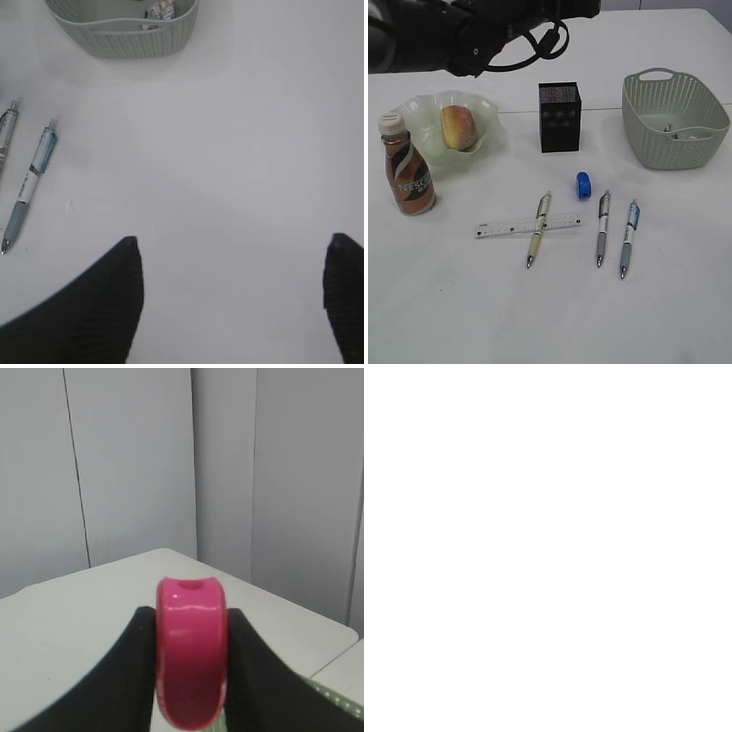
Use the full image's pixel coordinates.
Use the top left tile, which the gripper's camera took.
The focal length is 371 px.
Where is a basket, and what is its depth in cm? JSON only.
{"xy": [121, 34], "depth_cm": 37.1}
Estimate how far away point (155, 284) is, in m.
0.401
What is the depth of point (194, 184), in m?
0.427
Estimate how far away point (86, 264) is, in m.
0.397
